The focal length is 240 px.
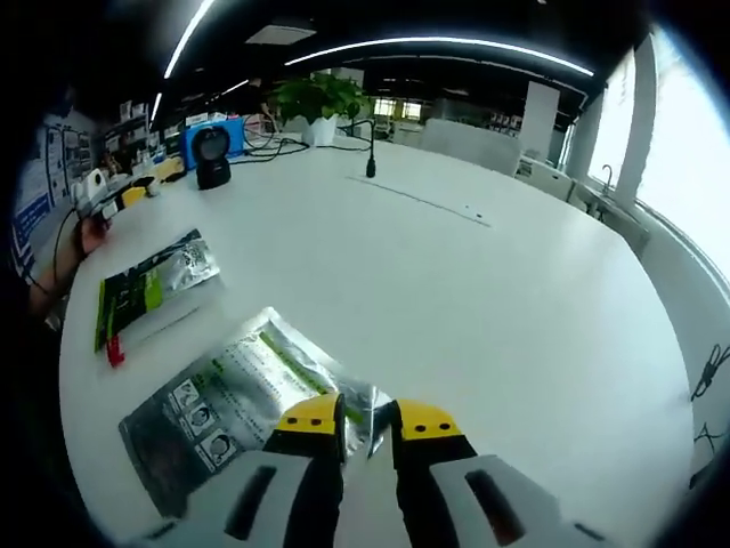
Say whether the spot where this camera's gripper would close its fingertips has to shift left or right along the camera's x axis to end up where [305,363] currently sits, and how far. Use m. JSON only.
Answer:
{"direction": "left", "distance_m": 0.055}

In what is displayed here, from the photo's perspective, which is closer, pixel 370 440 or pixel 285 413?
pixel 285 413

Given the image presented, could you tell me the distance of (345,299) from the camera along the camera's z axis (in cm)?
18.8

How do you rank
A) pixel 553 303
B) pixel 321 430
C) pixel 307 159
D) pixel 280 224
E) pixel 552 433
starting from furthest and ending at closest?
pixel 307 159 > pixel 280 224 > pixel 553 303 > pixel 552 433 > pixel 321 430

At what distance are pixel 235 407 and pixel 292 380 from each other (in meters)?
0.04

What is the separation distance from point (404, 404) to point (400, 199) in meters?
0.33

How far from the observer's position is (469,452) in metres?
0.06

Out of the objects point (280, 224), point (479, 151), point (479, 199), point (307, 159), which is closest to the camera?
point (280, 224)

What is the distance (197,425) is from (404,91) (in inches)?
243.43

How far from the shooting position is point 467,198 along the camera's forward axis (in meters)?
0.41

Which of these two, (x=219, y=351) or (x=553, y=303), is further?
(x=553, y=303)

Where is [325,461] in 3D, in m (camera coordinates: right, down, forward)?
(-0.016, 0.054, 0.056)

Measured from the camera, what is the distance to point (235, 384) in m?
0.11

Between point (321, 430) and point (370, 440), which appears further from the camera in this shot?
point (370, 440)

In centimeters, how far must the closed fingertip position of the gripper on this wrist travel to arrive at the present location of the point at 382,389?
1.3

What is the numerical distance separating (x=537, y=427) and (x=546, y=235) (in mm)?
343

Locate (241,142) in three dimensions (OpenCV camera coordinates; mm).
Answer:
(-480, -487, 639)

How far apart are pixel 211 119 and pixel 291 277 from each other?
75.7cm

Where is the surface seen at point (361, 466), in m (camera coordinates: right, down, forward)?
(-0.009, 0.093, 0.096)

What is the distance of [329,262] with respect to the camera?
8.81 inches

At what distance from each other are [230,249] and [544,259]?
39.0cm

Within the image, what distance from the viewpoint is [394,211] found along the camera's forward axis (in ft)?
1.06

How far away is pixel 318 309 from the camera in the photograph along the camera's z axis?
0.577ft

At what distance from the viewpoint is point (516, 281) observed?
22.8 cm

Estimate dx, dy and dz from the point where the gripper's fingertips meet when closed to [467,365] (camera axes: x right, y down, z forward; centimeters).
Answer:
(4.8, 0.2, 2.2)

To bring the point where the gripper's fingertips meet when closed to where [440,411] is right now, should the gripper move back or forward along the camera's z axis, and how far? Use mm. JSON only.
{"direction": "back", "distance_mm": 38}

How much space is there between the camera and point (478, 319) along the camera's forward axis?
183 millimetres
